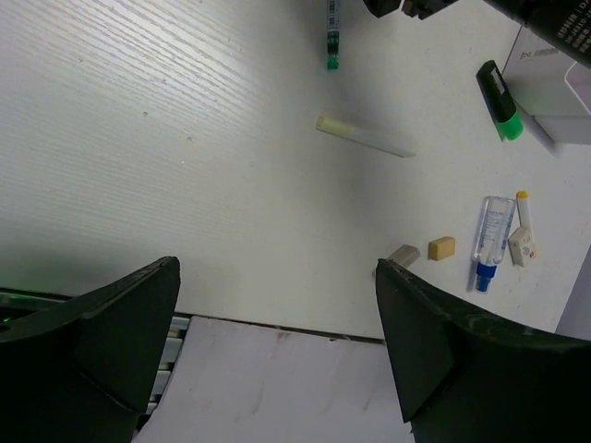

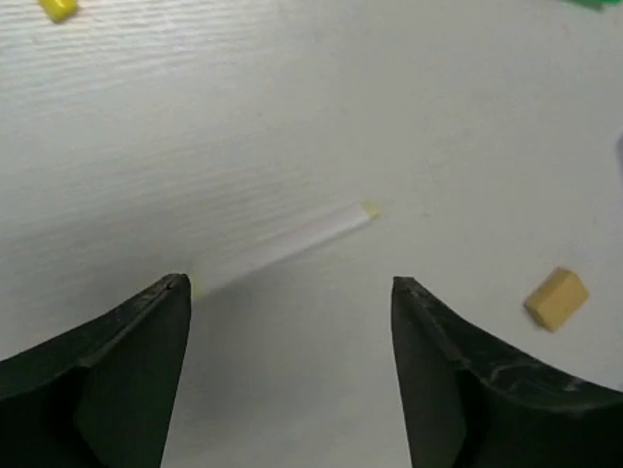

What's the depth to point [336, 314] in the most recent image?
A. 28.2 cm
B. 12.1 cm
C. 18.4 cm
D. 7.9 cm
A
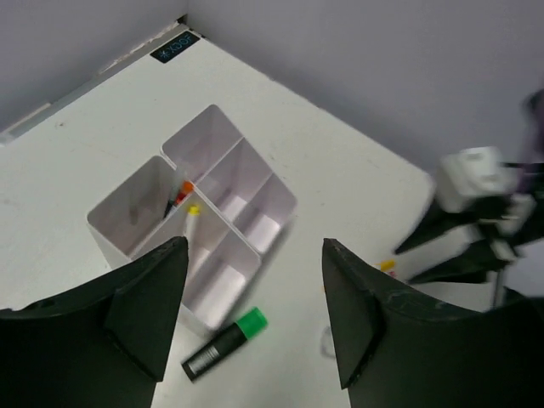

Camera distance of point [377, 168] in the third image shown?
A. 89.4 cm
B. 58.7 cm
B
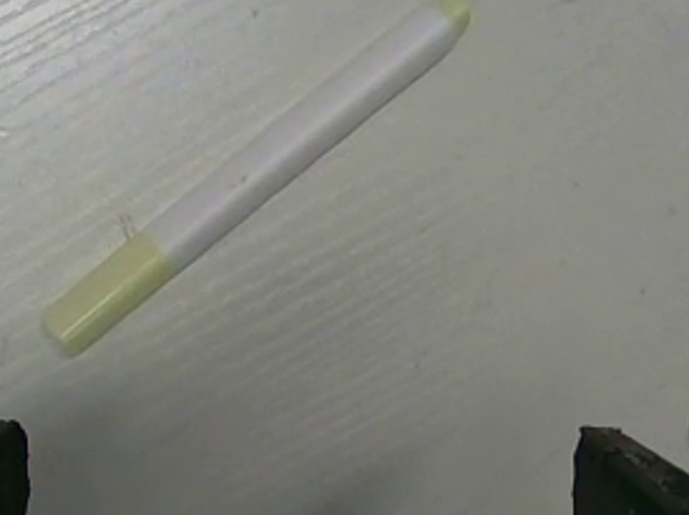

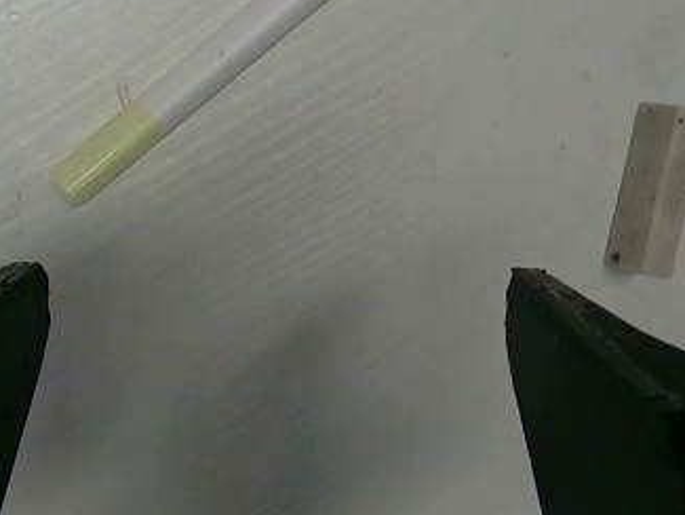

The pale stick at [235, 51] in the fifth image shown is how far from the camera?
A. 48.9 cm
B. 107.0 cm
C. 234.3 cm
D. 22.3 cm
D
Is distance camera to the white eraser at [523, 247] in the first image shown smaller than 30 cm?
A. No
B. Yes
A
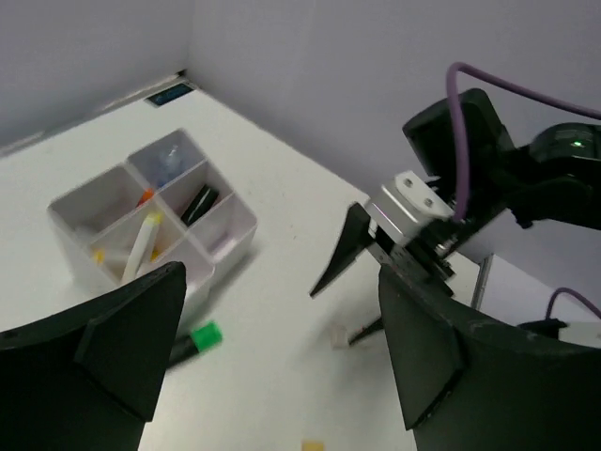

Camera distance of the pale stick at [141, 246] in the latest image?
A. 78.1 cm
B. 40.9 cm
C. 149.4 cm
B
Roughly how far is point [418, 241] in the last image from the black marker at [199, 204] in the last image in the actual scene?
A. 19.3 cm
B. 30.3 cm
B
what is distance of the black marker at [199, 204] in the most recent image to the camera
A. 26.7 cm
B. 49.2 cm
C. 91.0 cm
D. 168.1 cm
B
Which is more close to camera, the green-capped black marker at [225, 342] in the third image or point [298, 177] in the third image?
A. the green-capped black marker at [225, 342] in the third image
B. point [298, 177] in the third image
A
